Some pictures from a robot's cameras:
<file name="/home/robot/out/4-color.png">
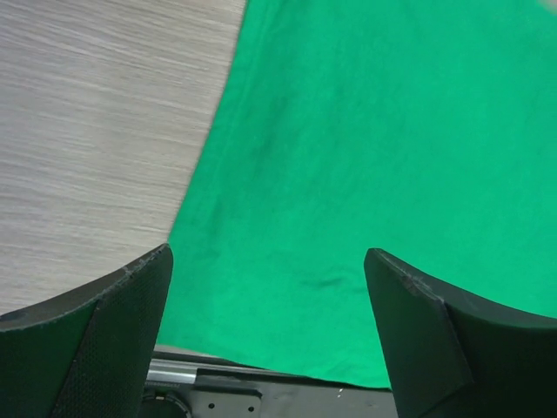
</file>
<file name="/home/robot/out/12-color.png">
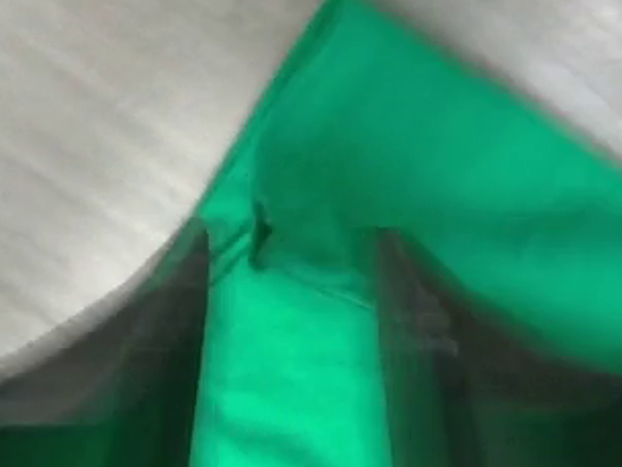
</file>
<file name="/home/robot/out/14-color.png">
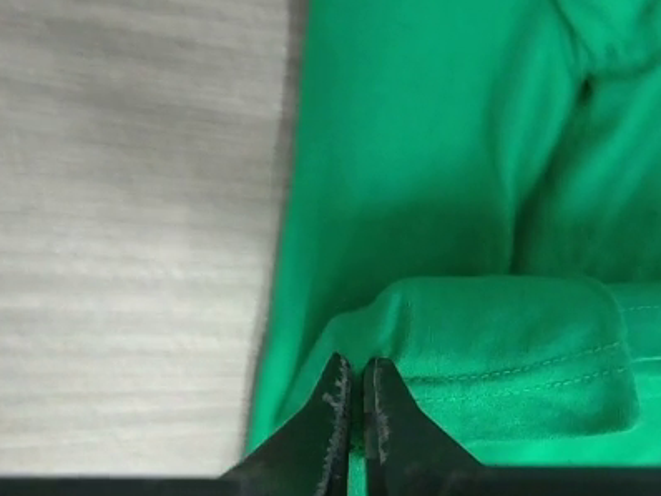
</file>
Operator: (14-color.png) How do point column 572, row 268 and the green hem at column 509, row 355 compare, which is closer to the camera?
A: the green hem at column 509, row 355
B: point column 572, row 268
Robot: A: the green hem at column 509, row 355
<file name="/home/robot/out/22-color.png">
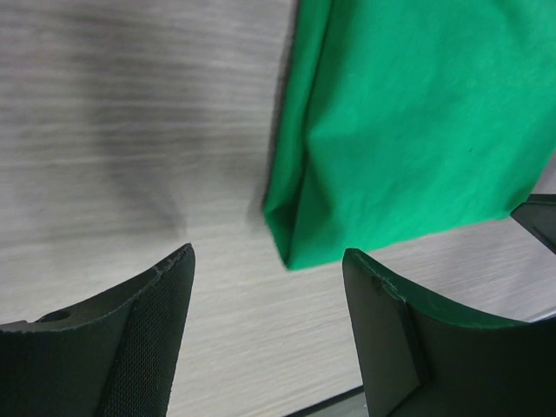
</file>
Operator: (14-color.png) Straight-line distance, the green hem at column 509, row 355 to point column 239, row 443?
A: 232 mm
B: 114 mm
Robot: B: 114 mm
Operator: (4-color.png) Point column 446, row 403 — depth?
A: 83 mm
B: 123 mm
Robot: A: 83 mm
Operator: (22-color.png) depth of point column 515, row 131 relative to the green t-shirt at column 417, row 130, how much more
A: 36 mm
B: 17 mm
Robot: A: 36 mm
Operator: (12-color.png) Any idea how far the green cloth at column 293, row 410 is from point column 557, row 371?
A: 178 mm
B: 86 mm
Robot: A: 178 mm
